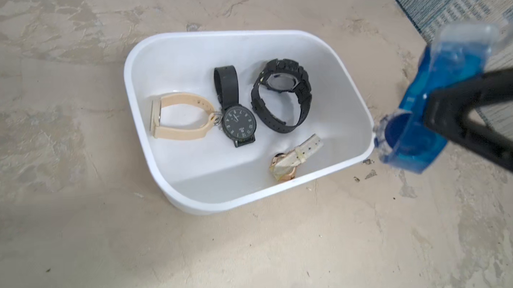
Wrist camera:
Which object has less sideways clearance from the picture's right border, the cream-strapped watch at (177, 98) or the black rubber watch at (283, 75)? the black rubber watch
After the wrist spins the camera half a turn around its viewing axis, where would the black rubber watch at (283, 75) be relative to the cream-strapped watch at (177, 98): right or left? left
